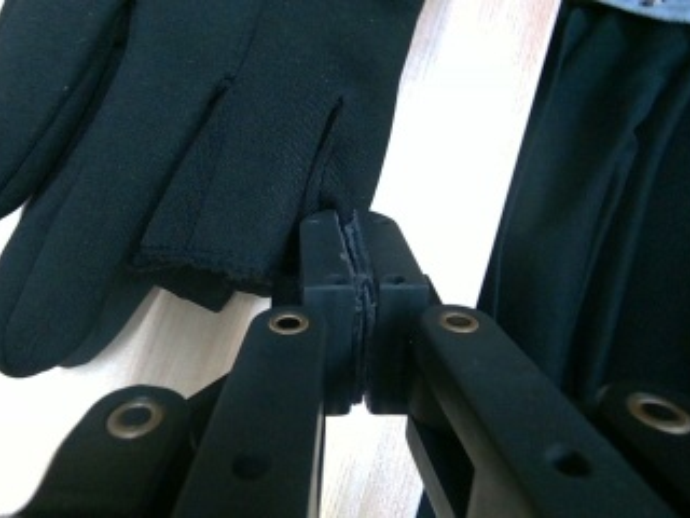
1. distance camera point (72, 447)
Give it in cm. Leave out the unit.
5.3
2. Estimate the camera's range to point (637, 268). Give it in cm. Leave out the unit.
20.5
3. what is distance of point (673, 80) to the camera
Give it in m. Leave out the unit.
0.221
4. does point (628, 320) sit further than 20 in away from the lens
No
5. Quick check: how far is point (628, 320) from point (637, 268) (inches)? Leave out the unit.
0.9
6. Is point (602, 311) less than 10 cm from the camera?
No
